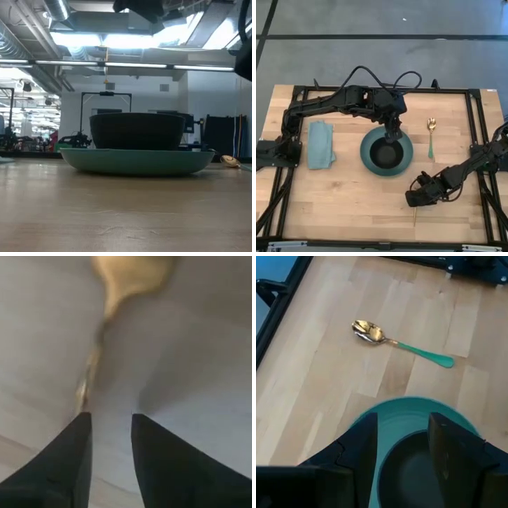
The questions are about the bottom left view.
Operator: How far is point (40, 429) from point (181, 470) in cm?
Robot: 8.5
Operator: How far is point (133, 380) from point (20, 465) in cm?
Robot: 9.4
Operator: How far is point (195, 412) from point (167, 433) in cm?
Robot: 2.7
Operator: depth of point (40, 429)
Answer in cm.
Robot: 13.6
Operator: So how far away from us is point (181, 470) in this picture in cm?
Robot: 7.0
Operator: Estimate how far from the lens point (150, 422) is. Answer in cm.
Robot: 9.2
Operator: Point (195, 412) and point (20, 465): which one is nearer to the camera?
Robot: point (195, 412)
Operator: What is the depth value of point (167, 433) in cm?
Robot: 8.3
